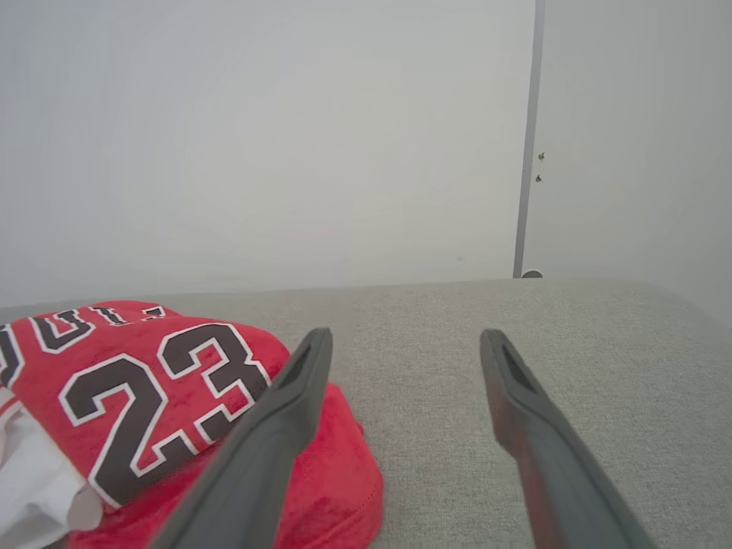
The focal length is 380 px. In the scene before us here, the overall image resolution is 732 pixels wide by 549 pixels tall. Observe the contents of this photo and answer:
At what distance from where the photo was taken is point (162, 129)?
0.617 m

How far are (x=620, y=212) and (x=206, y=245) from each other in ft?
2.452

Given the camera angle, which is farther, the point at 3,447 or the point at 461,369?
the point at 461,369

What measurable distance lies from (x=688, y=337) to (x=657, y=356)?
61 mm

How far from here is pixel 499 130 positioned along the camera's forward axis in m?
0.573

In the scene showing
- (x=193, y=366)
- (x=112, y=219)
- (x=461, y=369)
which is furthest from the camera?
(x=112, y=219)

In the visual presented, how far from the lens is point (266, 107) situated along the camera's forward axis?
0.591 m

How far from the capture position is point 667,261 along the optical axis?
67.8 centimetres

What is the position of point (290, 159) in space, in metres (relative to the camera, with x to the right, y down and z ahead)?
(-0.120, -0.183, 0.622)

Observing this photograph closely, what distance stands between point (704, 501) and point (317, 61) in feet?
2.065

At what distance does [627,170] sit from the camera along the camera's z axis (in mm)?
622

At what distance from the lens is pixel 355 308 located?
0.429 metres

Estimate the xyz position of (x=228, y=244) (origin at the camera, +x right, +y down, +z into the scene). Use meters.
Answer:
(-0.239, -0.052, 0.691)

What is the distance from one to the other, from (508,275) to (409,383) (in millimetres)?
437

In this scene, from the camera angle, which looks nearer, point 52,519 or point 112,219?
point 52,519

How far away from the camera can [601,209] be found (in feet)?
2.156

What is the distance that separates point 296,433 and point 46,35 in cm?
76.6

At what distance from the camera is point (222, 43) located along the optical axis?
558 mm

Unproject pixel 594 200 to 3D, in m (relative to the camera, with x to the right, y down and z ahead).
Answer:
(0.414, -0.133, 0.652)

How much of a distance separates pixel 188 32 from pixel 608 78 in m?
0.637

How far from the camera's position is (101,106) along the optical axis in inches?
23.95

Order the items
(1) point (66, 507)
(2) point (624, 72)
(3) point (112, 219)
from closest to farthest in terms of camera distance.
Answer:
(1) point (66, 507) → (2) point (624, 72) → (3) point (112, 219)

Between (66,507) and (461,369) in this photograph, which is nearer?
(66,507)
